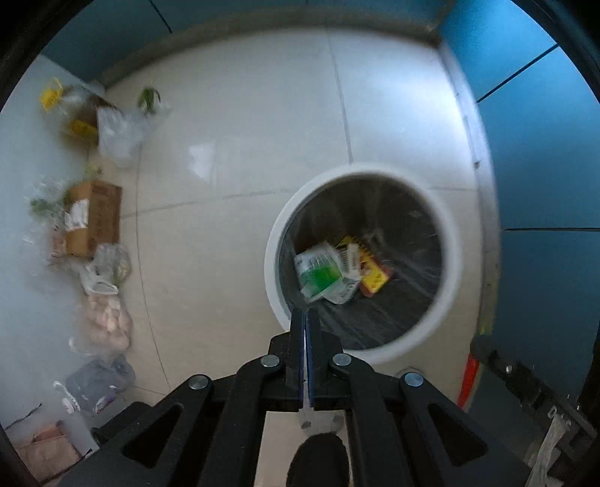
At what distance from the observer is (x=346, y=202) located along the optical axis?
0.30 meters

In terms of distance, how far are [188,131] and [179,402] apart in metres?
0.60

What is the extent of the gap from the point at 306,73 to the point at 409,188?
1.464ft

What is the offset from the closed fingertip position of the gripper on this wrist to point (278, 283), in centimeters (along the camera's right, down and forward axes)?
(-2.3, -0.1, 11.8)

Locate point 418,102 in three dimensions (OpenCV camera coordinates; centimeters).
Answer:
(31.2, -39.6, 44.2)

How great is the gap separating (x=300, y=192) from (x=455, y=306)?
1.673 feet

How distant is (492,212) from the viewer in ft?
1.30

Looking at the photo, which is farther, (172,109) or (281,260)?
(172,109)

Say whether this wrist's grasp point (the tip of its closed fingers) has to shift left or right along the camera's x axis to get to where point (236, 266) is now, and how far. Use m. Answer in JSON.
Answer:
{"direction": "left", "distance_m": 0.138}

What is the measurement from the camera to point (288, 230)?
26.0cm

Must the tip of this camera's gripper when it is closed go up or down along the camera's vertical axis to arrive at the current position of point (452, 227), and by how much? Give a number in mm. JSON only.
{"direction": "up", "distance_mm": 65}

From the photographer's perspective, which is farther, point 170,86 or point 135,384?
point 135,384

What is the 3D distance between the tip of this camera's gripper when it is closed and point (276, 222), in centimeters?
13.3

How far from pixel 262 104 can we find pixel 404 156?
0.35 metres

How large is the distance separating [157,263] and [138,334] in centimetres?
23.9

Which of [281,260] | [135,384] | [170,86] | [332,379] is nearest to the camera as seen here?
[332,379]

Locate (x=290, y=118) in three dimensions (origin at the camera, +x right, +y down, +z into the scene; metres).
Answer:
(-0.020, -0.307, 0.459)

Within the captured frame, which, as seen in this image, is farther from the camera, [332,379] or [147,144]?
[147,144]

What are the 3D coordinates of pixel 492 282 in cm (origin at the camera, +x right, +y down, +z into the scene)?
(47.6, 7.4, 40.7)

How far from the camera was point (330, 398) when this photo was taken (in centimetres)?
6.2

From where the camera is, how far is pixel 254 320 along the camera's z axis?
19.31 inches

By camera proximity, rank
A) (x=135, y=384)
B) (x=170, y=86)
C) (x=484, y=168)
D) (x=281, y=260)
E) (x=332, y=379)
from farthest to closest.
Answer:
(x=135, y=384) > (x=170, y=86) > (x=484, y=168) > (x=281, y=260) > (x=332, y=379)

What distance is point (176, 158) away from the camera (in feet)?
1.55

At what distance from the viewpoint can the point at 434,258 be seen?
264 mm

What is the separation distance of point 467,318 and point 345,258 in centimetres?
42.4

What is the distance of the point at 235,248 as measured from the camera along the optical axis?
481mm

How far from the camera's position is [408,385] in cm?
6.0
